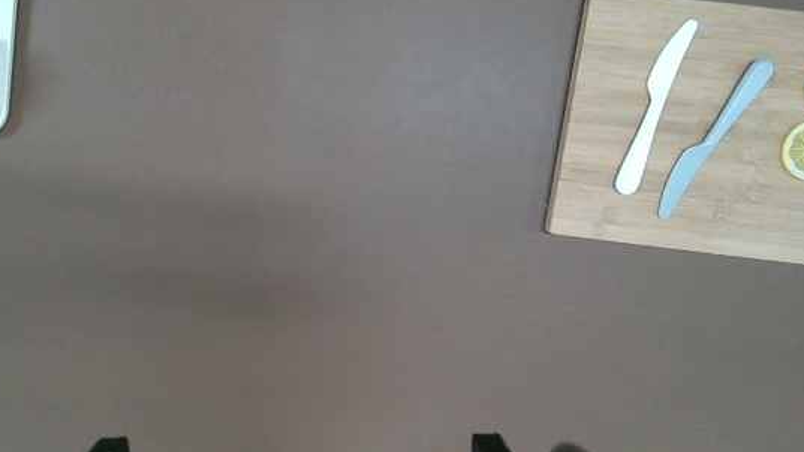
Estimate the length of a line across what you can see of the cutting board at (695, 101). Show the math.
Real size: about 23.9 cm
Endpoints: (679, 248), (707, 2)
Size in the image = sqrt((707 - 679)^2 + (248 - 2)^2) = 248 px
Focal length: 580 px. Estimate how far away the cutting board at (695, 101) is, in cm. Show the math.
Distance = focal length * real size / size in the image = 580 * 23.9 / 248 = 55.9 cm
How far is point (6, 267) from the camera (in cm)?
62.1
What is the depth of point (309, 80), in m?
0.581
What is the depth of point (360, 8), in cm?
56.8
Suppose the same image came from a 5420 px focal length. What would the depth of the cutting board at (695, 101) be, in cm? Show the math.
Distance = focal length * real size / size in the image = 5420 * 23.9 / 248 = 522.3 cm
